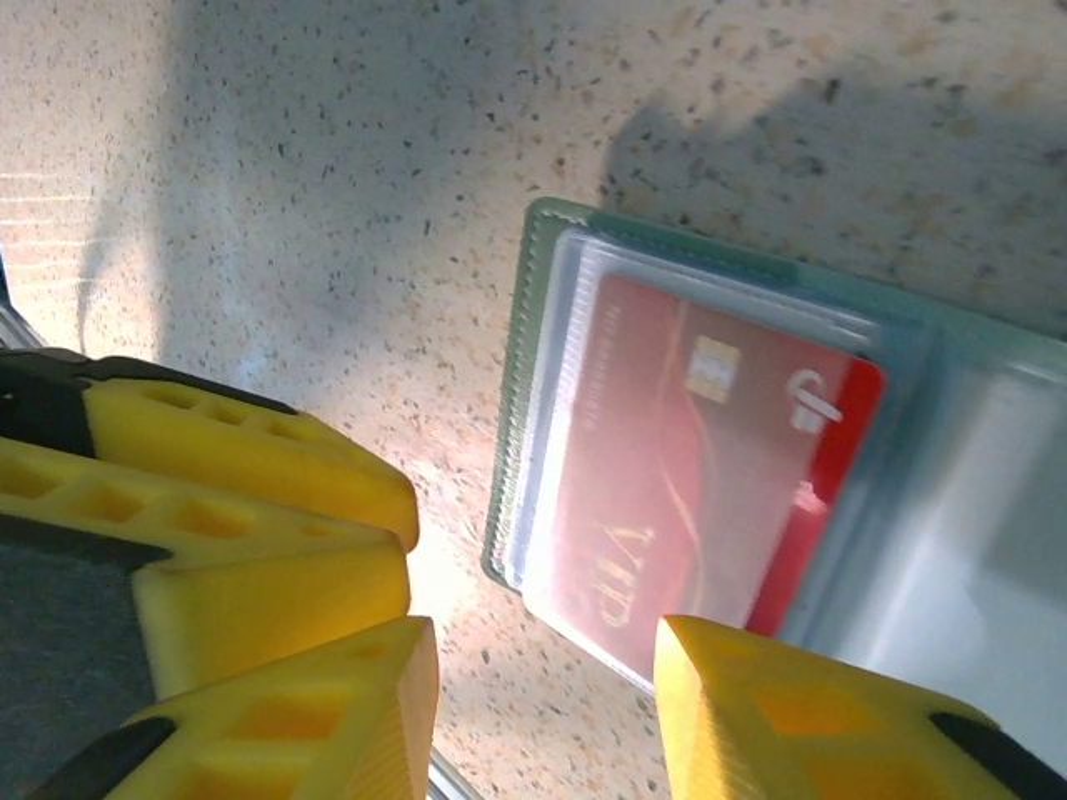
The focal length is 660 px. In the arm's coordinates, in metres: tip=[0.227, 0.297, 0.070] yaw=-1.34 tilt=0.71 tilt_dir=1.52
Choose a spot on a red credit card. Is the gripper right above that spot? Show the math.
Red credit card: at (721, 425)
Spot straight below the gripper: (699, 530)
Error right in the picture ≈ 0.003 m
Error up in the picture ≈ 0.022 m
Picture right, in the arm's axes = (cos(yaw), sin(yaw)) = (cos(-1.34), sin(-1.34)) = (0.229, -0.973)
Picture up, in the arm's axes = (-sin(yaw), cos(yaw)) = (0.973, 0.229)
Move = error right × picture right + error up × picture up = 0.003 × (0.229, -0.973) + 0.022 × (0.973, 0.229) = (0.022, 0.002) m
Goal = tip + move = (0.227, 0.297) + (0.022, 0.002) = (0.249, 0.299) m
Distance to move = √(0.022² + 0.002²) = 0.022 m
Lined up (within 0.02 m)? 0.022 ≥ 0.02, so no
